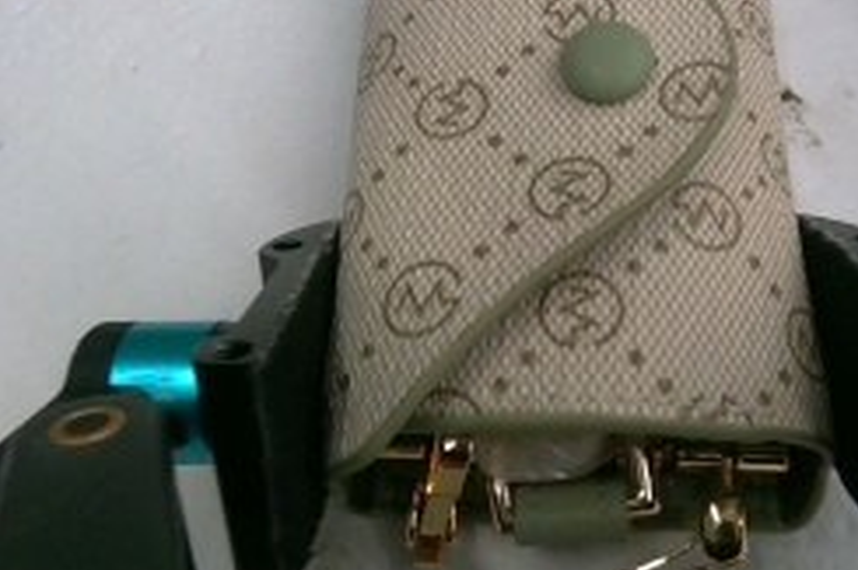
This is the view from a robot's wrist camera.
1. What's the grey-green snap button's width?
It's about 10 millimeters across.
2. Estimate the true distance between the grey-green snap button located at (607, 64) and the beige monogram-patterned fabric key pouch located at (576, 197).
Just about 16 millimeters.
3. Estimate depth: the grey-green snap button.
Looks like 80 millimeters.
